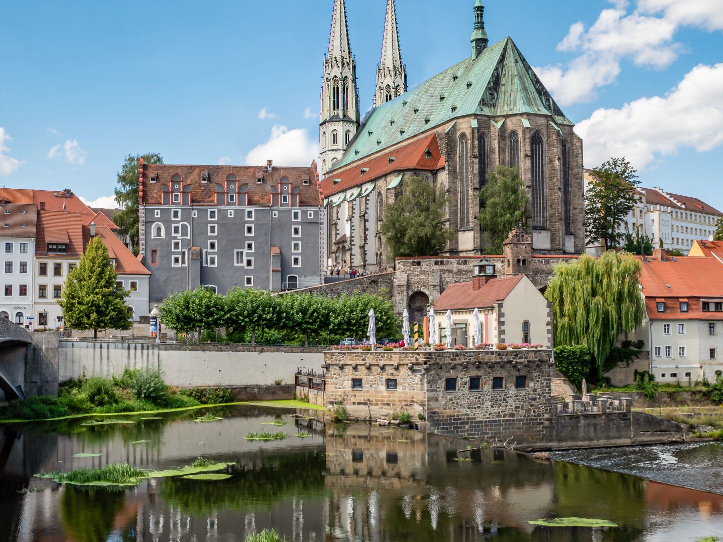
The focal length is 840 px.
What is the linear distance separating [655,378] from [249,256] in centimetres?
3445

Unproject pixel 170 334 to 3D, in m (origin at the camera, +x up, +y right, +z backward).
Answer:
(-4.31, -12.85, -56.44)

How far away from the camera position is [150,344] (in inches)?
1786

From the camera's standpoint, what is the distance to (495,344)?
1580 inches

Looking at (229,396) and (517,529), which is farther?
(229,396)

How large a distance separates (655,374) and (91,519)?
132 feet

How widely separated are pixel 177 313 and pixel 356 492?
27.1 meters

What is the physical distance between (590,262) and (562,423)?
57.2 ft

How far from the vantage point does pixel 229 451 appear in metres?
30.2

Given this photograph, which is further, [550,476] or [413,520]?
[550,476]

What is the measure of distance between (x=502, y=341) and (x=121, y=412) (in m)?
19.9

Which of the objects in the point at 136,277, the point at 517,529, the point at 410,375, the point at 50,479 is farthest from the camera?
the point at 136,277

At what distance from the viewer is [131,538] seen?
746 inches

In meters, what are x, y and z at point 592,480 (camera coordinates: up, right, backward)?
(-6.87, 7.58, -27.86)

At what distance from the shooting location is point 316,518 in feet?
70.5

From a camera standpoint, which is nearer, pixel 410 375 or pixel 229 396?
pixel 410 375

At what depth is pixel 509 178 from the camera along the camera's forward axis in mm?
76349

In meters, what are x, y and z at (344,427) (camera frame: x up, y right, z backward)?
(-6.54, -0.71, -35.21)

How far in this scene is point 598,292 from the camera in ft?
162

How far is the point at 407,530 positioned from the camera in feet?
66.9

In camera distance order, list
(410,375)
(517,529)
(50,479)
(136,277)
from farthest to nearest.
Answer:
1. (136,277)
2. (410,375)
3. (50,479)
4. (517,529)

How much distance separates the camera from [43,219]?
6365 centimetres

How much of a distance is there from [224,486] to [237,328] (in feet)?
86.6
